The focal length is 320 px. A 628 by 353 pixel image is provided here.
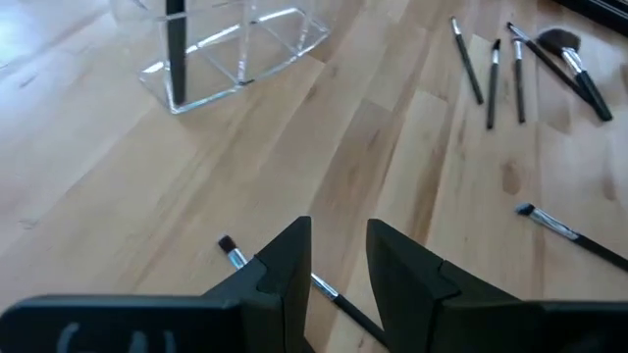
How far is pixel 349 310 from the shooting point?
19.3cm

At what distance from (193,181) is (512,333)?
20.0 cm

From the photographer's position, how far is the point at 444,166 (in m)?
0.272

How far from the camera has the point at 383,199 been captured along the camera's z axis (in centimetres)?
23.9

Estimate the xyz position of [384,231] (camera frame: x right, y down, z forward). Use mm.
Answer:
(20, 15, 94)

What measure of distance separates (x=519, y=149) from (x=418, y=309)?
30.1 cm

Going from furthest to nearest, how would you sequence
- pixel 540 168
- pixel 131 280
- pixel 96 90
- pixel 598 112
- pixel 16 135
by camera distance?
pixel 598 112
pixel 540 168
pixel 96 90
pixel 16 135
pixel 131 280

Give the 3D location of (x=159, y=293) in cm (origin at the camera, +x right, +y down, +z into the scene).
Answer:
(-8.6, 6.2, 17.3)

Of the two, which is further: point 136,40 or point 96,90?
point 136,40

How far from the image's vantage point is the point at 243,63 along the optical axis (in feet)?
0.892

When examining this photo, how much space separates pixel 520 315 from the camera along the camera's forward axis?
0.040 m

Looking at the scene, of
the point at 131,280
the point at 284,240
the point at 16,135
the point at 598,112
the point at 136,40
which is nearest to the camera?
the point at 284,240

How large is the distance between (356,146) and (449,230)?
0.097 metres

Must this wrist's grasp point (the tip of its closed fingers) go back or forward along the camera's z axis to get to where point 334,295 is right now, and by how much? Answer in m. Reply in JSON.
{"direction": "forward", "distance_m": 0.085}

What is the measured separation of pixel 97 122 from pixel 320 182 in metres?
0.158

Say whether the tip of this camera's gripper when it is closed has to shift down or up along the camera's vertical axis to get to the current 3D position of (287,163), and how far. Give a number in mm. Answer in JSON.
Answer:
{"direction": "up", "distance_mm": 31}

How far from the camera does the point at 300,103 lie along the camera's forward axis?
0.265m

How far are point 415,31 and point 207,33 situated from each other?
22.8cm

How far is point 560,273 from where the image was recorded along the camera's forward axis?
24.7cm

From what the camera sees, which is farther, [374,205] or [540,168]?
[540,168]

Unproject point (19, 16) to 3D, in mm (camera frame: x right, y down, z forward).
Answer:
(-224, -124, 238)

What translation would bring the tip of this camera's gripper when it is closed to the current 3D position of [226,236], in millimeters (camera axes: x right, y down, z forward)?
(-65, 16, 86)

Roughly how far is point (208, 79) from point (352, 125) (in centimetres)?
12.3

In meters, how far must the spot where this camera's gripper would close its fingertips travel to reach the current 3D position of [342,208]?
0.118

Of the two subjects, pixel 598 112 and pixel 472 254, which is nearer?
pixel 472 254

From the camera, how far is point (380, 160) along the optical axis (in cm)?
25.7

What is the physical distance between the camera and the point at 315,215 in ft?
0.721
